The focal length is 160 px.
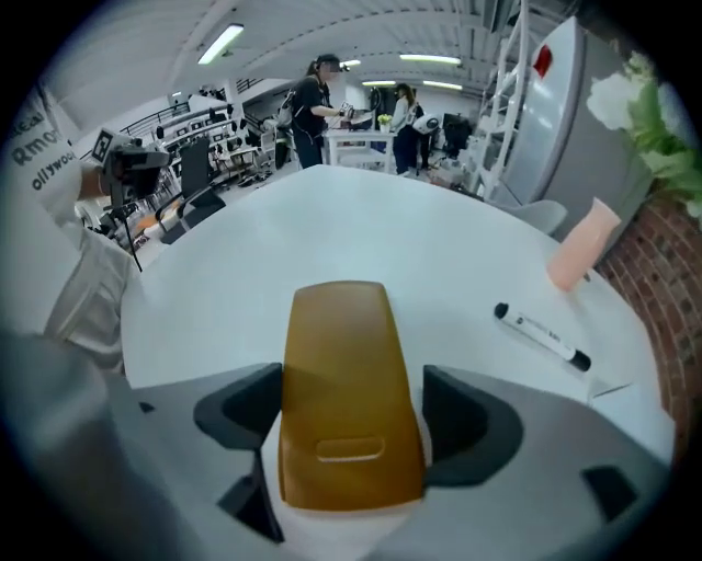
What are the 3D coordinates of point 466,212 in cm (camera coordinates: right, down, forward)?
(21.3, -13.3, 26.1)

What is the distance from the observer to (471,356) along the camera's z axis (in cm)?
10.9

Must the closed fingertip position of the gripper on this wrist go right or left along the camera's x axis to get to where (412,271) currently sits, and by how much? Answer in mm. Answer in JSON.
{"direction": "right", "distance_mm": 70}

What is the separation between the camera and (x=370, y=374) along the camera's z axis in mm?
83

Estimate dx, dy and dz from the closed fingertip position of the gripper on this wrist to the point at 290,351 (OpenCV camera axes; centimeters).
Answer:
(-3.1, -1.2, -1.4)

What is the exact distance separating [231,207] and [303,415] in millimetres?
392

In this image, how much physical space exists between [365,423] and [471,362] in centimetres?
9.5

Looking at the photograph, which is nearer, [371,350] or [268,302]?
[371,350]

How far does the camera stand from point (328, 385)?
0.079 m

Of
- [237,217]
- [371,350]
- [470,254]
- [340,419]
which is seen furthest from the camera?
[237,217]

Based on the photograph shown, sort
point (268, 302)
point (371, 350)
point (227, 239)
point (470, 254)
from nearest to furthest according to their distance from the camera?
point (371, 350) < point (268, 302) < point (470, 254) < point (227, 239)

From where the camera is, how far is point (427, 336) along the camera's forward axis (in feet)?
0.401

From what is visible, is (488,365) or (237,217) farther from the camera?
(237,217)

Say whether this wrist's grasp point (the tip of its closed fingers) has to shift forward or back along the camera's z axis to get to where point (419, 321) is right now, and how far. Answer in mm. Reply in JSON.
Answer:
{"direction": "forward", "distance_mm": 24}

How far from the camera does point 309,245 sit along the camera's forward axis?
19.7 centimetres

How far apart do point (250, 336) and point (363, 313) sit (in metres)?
0.100

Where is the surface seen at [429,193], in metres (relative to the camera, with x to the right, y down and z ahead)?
(0.162, -0.189, 0.307)

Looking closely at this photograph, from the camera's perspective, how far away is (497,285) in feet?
0.499

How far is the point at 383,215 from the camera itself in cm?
24.1

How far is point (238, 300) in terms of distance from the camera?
14.8 cm

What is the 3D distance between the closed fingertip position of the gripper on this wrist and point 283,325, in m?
0.059

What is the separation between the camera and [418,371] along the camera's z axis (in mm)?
106

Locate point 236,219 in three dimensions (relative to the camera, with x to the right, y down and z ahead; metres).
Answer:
(-0.210, -0.114, 0.254)

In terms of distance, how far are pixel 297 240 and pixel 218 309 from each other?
0.402 ft

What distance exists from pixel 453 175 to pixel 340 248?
2.426 m

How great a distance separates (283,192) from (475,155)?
2.547m

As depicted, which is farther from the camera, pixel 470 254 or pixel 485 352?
pixel 470 254
